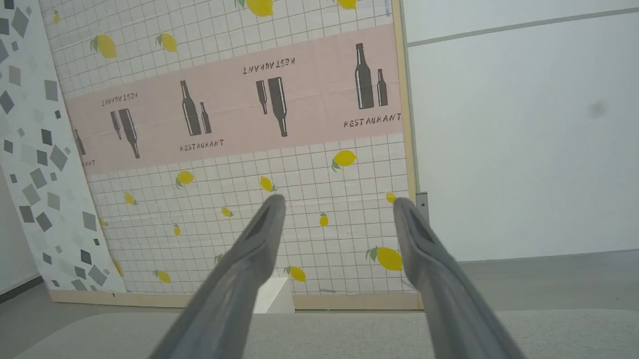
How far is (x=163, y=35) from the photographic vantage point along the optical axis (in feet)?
3.034

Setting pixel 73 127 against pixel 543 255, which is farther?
pixel 73 127

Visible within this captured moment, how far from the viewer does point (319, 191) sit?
0.922m

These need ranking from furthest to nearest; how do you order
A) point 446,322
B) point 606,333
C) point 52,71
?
1. point 52,71
2. point 606,333
3. point 446,322

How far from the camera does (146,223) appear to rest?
112.6 centimetres

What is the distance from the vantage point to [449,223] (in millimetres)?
1018

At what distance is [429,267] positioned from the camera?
7.8 cm

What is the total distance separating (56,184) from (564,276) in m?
2.058

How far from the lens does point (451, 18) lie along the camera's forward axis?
2.857 feet

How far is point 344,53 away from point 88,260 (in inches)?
56.21

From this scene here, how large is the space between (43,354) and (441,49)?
1254 millimetres

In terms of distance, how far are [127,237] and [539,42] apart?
1689 mm

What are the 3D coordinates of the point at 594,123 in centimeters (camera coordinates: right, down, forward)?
(90.0, -18.4, 83.7)

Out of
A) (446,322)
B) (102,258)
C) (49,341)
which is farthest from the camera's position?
(102,258)

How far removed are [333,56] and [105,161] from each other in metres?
0.980

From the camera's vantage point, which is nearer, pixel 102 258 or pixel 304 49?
pixel 304 49

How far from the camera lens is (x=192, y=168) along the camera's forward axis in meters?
1.012

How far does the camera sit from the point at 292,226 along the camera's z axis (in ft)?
3.190

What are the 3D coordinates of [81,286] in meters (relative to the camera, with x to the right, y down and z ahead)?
(-1.149, 0.516, 1.329)

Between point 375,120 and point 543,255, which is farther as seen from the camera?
point 543,255

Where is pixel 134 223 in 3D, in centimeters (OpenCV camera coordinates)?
(-75.6, 18.0, 114.1)

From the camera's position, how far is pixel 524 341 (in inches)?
13.30

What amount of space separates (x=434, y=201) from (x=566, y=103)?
529 millimetres
